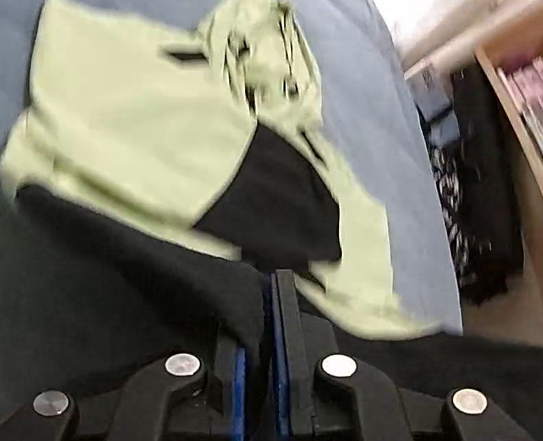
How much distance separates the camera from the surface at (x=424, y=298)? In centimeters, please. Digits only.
70.8
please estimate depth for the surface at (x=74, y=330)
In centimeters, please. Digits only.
26.1
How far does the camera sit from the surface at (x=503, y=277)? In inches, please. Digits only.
47.9
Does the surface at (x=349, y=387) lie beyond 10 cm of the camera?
no
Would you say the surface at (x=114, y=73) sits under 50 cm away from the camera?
yes
